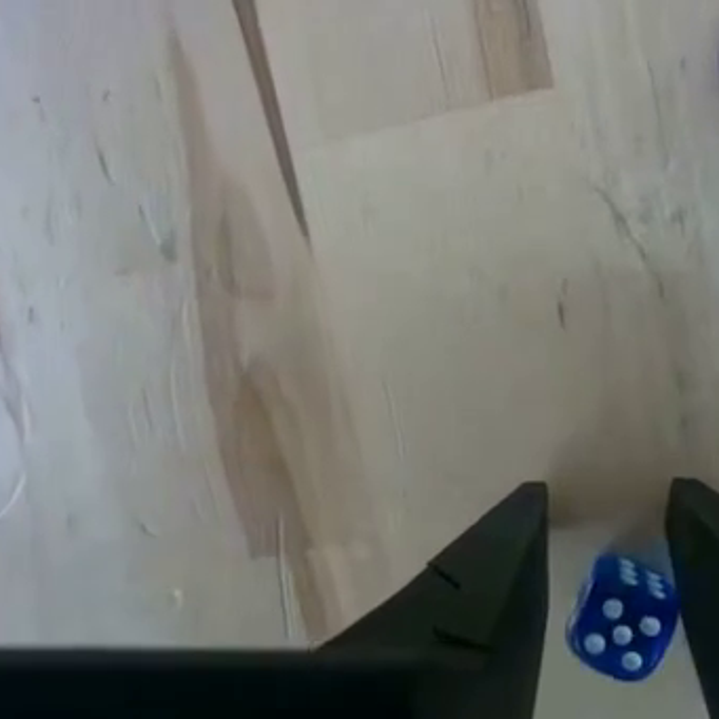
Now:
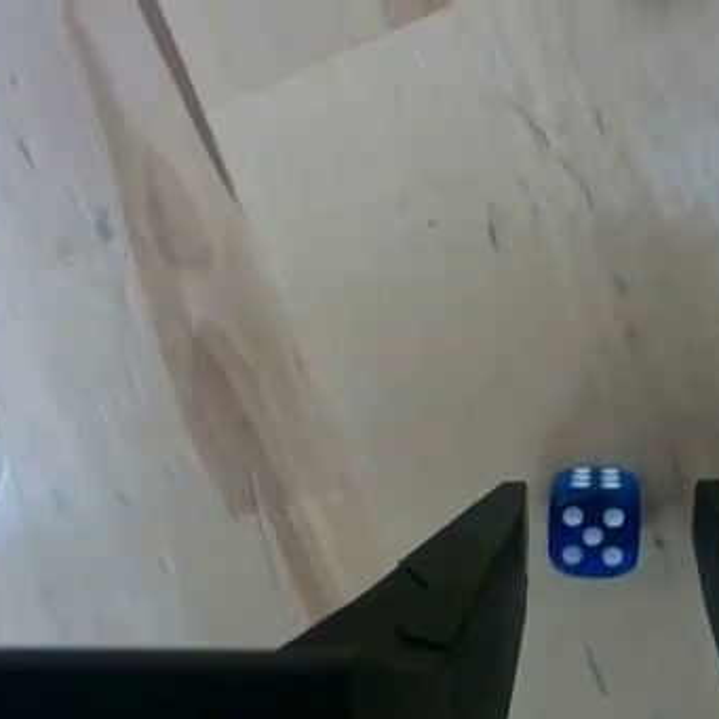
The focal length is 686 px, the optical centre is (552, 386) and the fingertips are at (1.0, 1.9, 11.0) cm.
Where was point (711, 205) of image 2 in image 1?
out of view
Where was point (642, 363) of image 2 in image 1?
[692, 457]
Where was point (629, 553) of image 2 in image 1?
[650, 661]
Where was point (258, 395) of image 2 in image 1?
[297, 436]
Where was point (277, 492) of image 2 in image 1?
[302, 538]
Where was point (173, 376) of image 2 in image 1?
[214, 406]
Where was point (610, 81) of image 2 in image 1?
[695, 180]
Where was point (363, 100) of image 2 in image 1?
[452, 162]
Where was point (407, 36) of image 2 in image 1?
[506, 108]
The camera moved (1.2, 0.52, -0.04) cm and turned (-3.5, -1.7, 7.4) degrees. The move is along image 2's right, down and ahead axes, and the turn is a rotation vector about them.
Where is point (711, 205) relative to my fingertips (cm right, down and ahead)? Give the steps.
Match in image 1: out of view, so can't triangulate
Depth ≈ 10.5 cm
Right of the camera = (x − centre x) × depth / focal length = (711 − 552) × 10.5 / 686 = 2.4 cm
Down from the camera = (y − centre y) × depth / focal length = (205 − 386) × 10.5 / 686 = -2.8 cm
From the fingertips = (right, down, depth) − fingertips = (2.4, -2.8, 10.5) − (1.0, 1.9, 11.0) = (1.4, -4.7, -0.5) cm
Is that point where the fingertips would close? no
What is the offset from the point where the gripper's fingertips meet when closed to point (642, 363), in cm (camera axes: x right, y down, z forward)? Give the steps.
Match in image 1: (692, 457)
Lens distortion: small
Corrected for the turn = (692, 457) rotated by (3.5, 1.7, -7.4) degrees = (718, 395)
Disparity in x = 718 − 642 = 76 px
Pixels from centre = 718 − 552 = 166 px
Depth = (focal length × move right − pixels from centre × move ahead) / disparity = (686 × 1.2 − 166 × (-0.04)) / 76 = (823.2 − (-6.64)) / 76 = 829.84 / 76 = 10.9 cm
Right of the camera = (x − centre x) × depth / focal length = (642 − 552) × 10.9 / 686 = 1.4 cm
Down from the camera = (y − centre y) × depth / focal length = (363 − 386) × 10.9 / 686 = -0.4 cm
From the fingertips = (right, down, depth) − fingertips = (1.4, -0.4, 10.9) − (1.0, 1.9, 11.0) = (0.4, -2.3, -0.1) cm
Is that point where the fingertips would close? no
